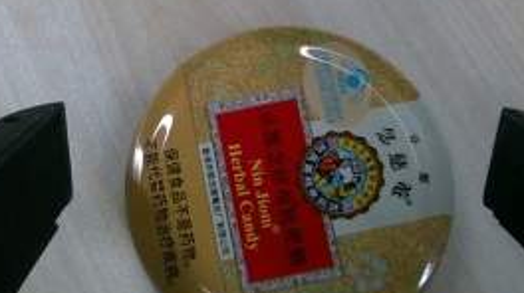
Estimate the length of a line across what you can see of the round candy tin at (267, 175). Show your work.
True size ~ 6.8 cm
Edges: (128, 175), (449, 175)
Apparent size = 449 - 128 = 321 px
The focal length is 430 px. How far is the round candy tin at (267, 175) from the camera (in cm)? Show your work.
Depth = focal length * true size / apparent size = 430 * 6.8 / 321 = 9.1 cm
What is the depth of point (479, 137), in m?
0.114
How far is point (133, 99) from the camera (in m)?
0.117
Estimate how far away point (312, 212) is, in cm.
8.9
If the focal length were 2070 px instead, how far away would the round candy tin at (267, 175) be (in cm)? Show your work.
Depth = focal length * true size / apparent size = 2070 * 6.8 / 321 = 43.9 cm
